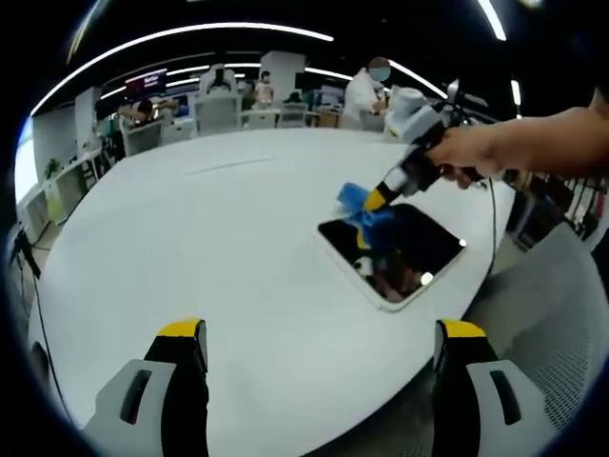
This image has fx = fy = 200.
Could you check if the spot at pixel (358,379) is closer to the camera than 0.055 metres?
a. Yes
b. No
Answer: b. No
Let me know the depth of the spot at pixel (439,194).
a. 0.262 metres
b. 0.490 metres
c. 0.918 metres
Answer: b. 0.490 metres
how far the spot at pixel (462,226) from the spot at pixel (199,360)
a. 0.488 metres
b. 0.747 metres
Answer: a. 0.488 metres
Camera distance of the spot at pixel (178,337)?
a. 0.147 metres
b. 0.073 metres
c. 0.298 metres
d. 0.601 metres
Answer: b. 0.073 metres
